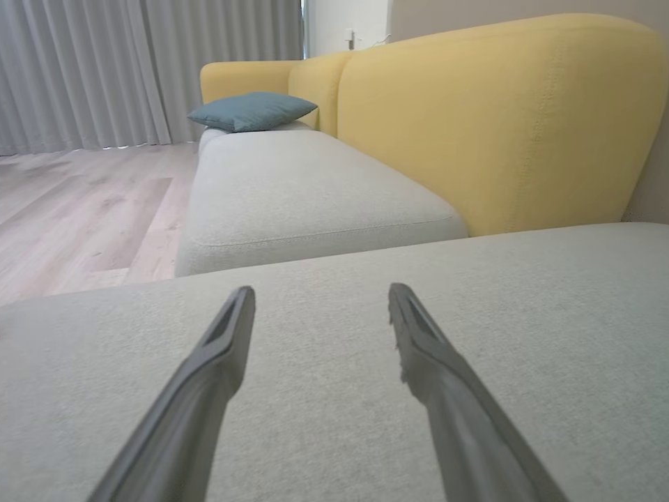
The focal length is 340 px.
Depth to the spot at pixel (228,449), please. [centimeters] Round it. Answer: 20 centimeters.
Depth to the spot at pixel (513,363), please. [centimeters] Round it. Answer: 26 centimeters.
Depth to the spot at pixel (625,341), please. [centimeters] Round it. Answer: 28 centimeters.
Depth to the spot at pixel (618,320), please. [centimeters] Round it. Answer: 31 centimeters.
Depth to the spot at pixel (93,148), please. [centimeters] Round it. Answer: 320 centimeters.
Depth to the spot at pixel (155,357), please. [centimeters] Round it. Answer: 27 centimeters.
